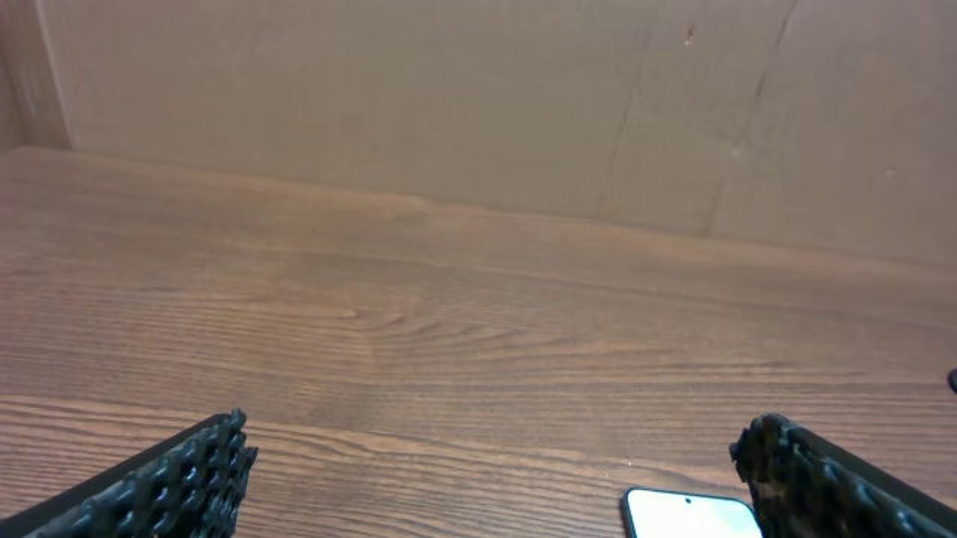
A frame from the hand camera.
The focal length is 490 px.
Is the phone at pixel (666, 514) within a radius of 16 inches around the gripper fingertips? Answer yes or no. yes
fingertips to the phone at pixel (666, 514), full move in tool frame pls right by 4.2 inches, down by 6.7 inches, forward by 4.4 inches
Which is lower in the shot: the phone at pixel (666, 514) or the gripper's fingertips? the phone at pixel (666, 514)
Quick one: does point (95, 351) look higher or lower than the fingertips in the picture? higher
